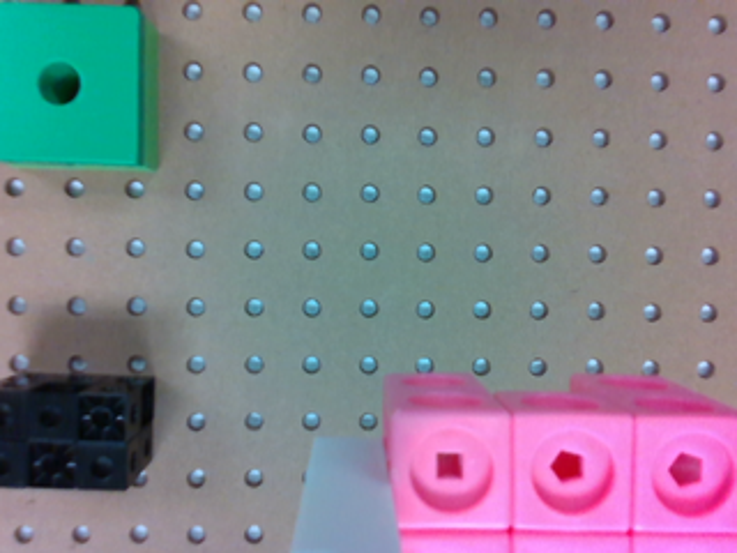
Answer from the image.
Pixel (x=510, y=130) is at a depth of 31 cm.
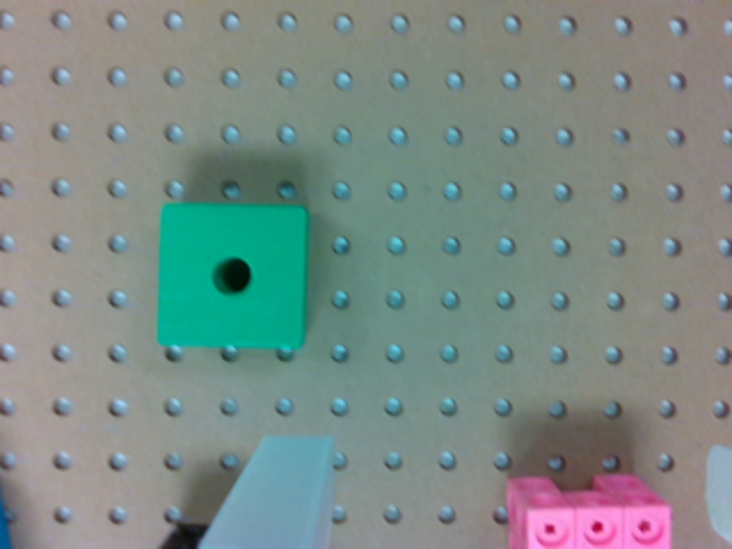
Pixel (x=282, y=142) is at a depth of 32 cm.
